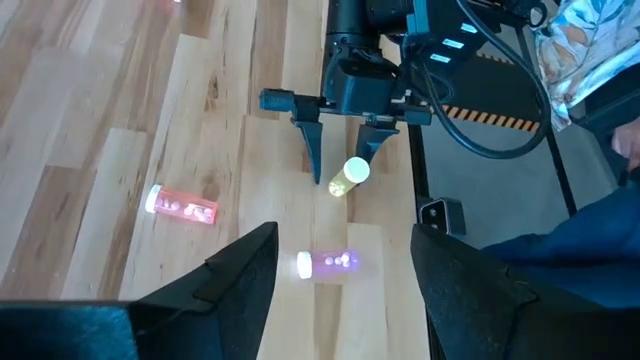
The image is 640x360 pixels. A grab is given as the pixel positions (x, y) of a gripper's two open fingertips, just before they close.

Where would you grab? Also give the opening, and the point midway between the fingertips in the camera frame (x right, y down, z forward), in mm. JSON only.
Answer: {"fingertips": [[159, 224], [169, 178]], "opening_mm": 49, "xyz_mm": [-158, 18, 323]}

